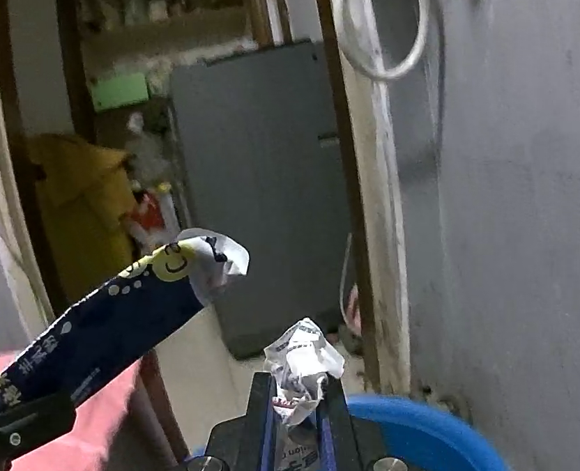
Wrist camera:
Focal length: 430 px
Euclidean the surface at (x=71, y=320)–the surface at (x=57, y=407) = 3.9 cm.
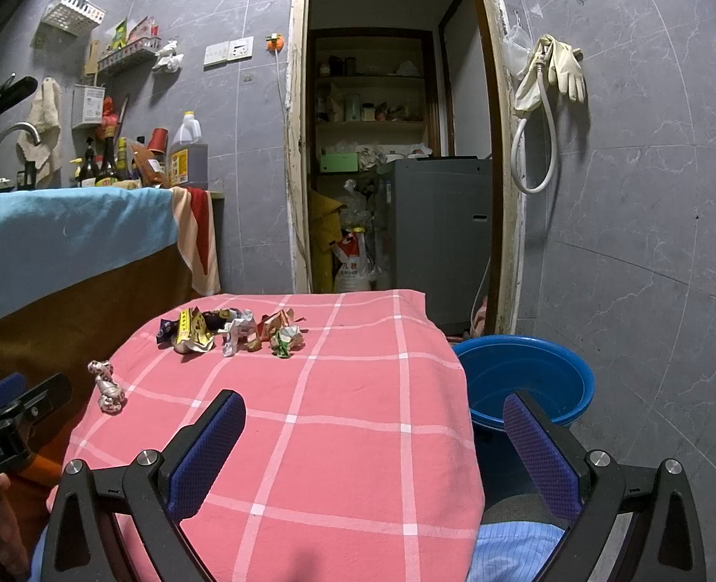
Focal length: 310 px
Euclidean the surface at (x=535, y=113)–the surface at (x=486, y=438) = 98.0 cm.
